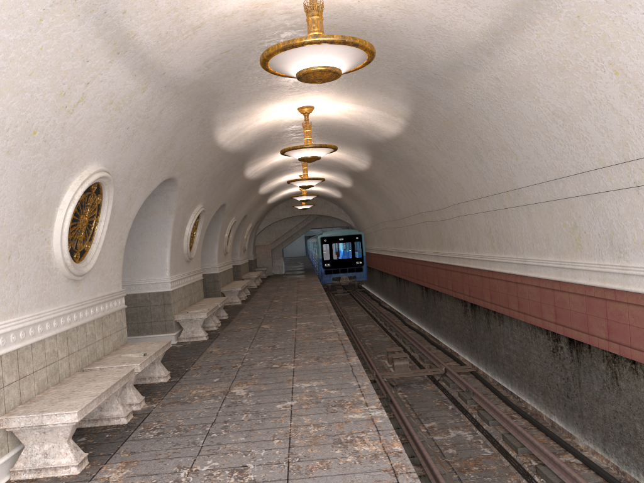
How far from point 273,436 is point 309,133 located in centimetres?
595

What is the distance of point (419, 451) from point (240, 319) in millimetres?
6997

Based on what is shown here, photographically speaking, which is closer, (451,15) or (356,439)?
(356,439)

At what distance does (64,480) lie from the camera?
4281mm

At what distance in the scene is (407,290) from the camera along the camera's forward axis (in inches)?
688

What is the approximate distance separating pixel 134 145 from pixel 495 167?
189 inches

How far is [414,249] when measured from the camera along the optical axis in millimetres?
15389

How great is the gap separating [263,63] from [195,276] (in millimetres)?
8621

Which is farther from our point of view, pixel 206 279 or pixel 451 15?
pixel 206 279

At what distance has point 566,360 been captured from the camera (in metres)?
7.06

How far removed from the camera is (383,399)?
9008 mm

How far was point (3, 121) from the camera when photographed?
3.93 metres

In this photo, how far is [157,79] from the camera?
570 cm

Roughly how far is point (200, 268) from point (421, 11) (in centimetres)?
936

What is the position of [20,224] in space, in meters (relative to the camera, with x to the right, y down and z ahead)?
(-2.52, -0.14, 4.67)

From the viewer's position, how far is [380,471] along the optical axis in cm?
400

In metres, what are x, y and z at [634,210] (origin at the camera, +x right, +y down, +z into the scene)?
(2.87, -0.28, 5.11)

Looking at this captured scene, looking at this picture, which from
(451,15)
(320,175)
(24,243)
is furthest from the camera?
(320,175)

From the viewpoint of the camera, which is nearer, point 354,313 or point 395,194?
point 395,194

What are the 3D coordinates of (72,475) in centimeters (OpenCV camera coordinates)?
(-196, 183, 436)

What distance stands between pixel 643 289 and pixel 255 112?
20.4 feet

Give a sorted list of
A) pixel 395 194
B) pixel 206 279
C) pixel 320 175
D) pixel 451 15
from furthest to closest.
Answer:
pixel 320 175
pixel 206 279
pixel 395 194
pixel 451 15

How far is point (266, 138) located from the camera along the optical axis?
37.8ft
